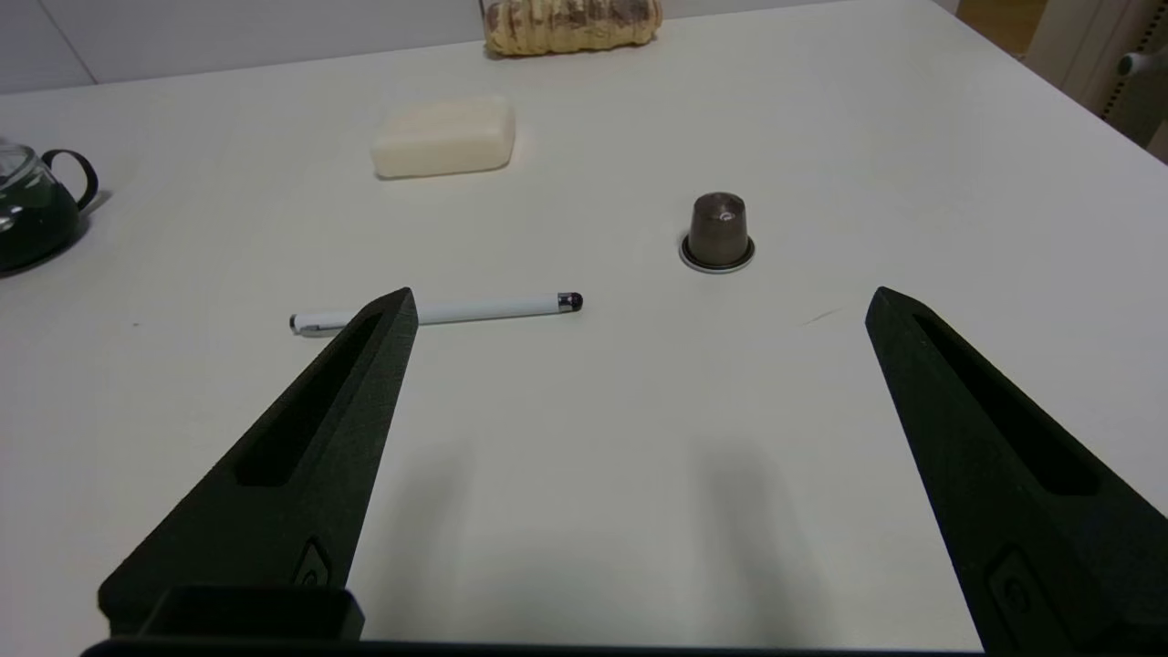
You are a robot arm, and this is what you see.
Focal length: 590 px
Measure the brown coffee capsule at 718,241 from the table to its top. 28 mm
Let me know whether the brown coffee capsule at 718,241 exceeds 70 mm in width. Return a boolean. false
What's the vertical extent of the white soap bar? 29 mm
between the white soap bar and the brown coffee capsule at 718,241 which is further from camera the white soap bar
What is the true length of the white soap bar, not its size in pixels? 89 mm
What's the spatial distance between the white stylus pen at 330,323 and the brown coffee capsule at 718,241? 187 mm
